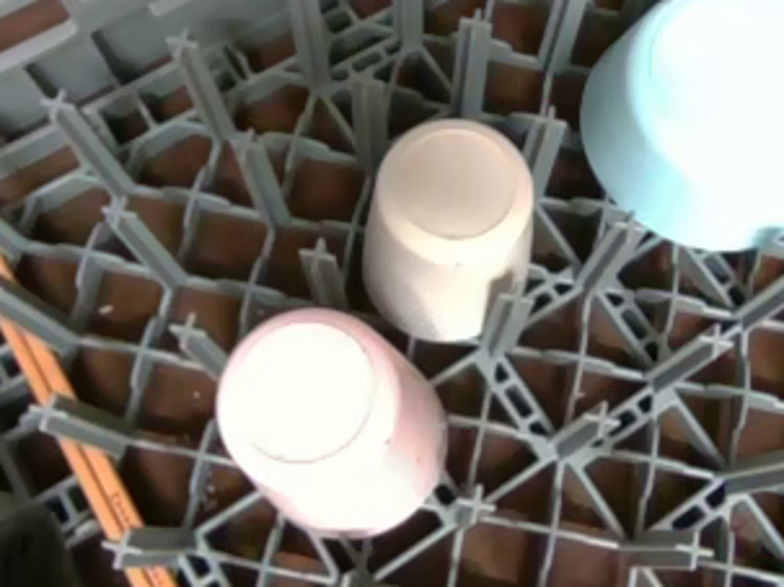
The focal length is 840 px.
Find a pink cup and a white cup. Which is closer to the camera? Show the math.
Pink cup: at (329, 407), depth ≈ 25.2 cm
White cup: at (451, 218), depth ≈ 29.9 cm
Comparison: 25.2 < 29.9
Closer: pink cup
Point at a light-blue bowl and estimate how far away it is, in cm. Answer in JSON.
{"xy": [720, 89], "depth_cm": 33.7}
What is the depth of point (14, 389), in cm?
36.0
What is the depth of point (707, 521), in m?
0.36
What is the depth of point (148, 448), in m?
0.36
